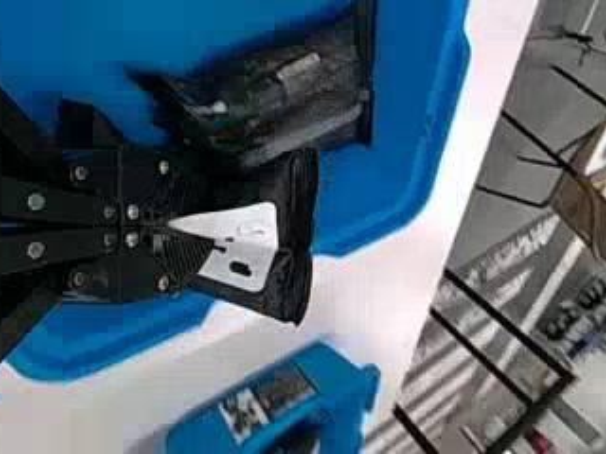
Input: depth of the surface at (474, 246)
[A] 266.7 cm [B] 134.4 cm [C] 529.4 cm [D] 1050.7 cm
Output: A
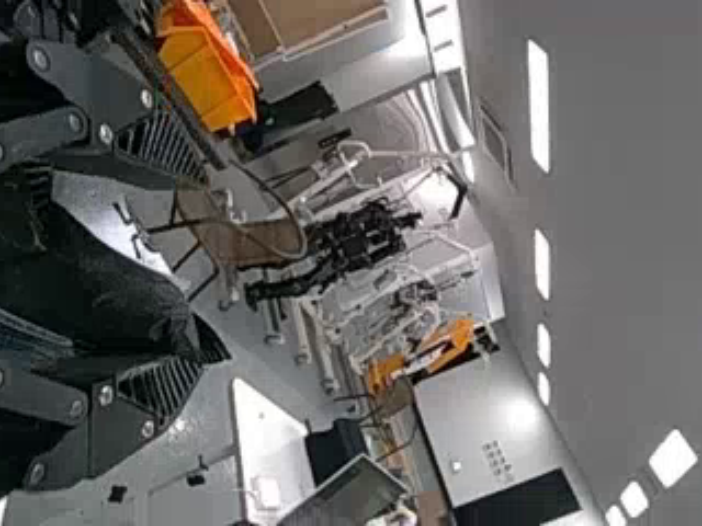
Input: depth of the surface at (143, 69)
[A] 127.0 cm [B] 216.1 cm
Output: A
